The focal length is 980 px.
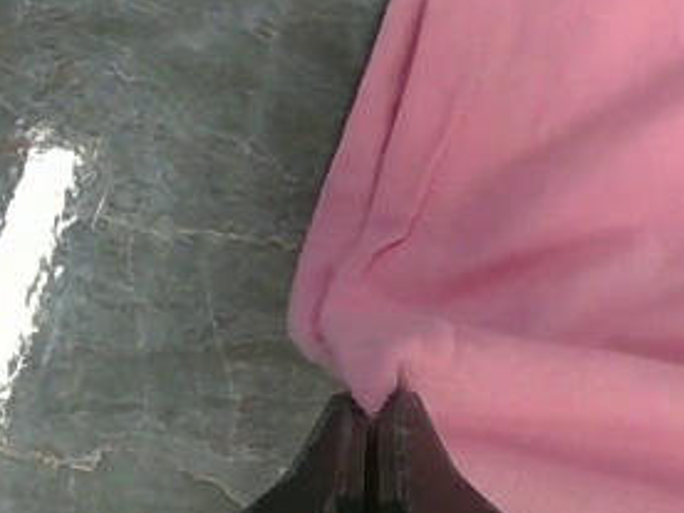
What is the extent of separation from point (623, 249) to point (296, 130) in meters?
0.083

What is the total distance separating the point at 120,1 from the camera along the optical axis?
21.3 centimetres

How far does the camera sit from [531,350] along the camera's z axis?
9.08 inches

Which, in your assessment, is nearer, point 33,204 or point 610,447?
point 33,204

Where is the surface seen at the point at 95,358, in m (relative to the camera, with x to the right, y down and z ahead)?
(-0.055, 0.023, 0.219)

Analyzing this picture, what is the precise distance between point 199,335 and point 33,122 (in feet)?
0.192

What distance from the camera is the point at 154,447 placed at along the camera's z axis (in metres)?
0.223

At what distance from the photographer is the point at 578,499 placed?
23.6cm

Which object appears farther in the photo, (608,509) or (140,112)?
(608,509)

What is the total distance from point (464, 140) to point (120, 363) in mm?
93

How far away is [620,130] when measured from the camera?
23.0 cm

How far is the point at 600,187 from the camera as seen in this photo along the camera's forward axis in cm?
23.0

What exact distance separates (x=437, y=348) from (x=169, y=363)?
2.42 inches

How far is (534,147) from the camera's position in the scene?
227mm

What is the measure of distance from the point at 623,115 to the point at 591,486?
91 mm

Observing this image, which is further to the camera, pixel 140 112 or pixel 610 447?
pixel 610 447

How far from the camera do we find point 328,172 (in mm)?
222

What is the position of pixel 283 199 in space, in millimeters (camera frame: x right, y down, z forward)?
(-13, -13, 222)

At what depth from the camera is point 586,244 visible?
23.1 cm

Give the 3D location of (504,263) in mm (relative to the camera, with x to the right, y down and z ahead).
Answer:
(39, 2, 230)

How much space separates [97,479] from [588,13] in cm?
15.6
